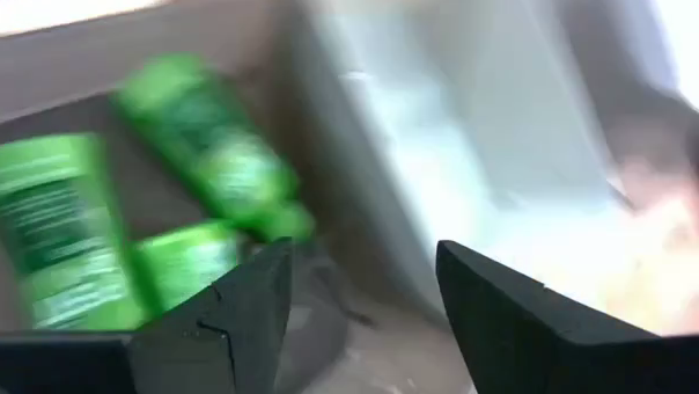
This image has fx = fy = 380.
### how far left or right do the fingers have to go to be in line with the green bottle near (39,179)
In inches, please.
Left 4.4 in

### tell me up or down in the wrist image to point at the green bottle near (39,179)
Up

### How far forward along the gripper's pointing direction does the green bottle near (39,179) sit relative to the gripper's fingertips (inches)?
1.0 in

